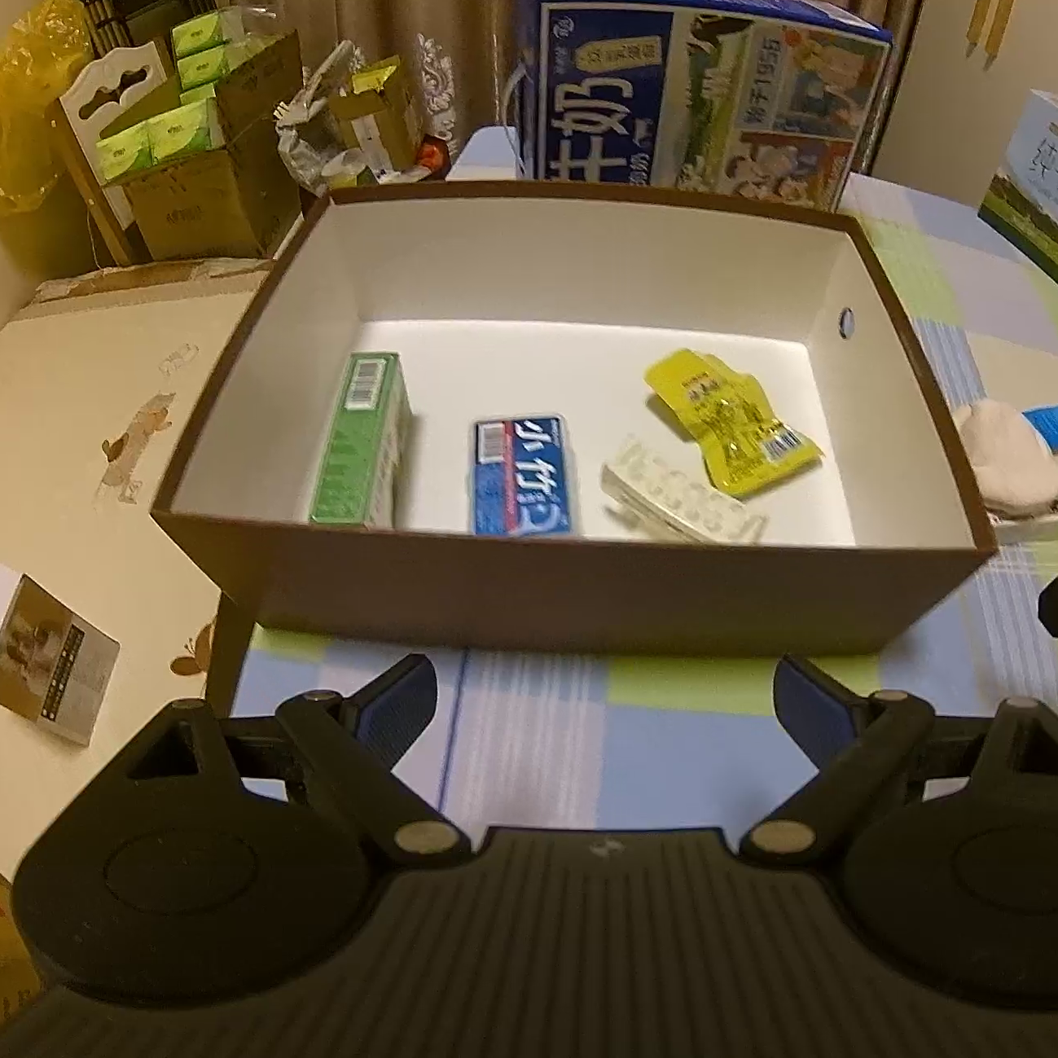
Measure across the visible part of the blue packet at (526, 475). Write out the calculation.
Actual size ≈ 5.1 cm
Edge pixels: (472, 477), (568, 475)
Apparent size = √((568 − 472)² + (477 − 475)²) = 96 px
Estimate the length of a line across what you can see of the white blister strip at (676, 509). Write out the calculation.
Actual size ≈ 2.9 cm
Edge pixels: (665, 529), (694, 480)
Apparent size = √((694 − 665)² + (529 − 480)²) = 57 px
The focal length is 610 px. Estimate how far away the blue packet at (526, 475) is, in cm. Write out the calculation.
Distance = focal length × actual size / apparent size = 610 × 5.1 / 96 = 32.4 cm
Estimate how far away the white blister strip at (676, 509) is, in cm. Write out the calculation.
Distance = focal length × actual size / apparent size = 610 × 2.9 / 57 = 31.0 cm
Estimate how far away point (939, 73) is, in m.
0.891
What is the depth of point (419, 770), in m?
0.262
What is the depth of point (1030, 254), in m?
0.569
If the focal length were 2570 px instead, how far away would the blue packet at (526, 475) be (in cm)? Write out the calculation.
Distance = focal length × actual size / apparent size = 2570 × 5.1 / 96 = 136.5 cm
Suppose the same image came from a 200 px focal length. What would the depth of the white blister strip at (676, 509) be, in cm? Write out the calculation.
Distance = focal length × actual size / apparent size = 200 × 2.9 / 57 = 10.2 cm
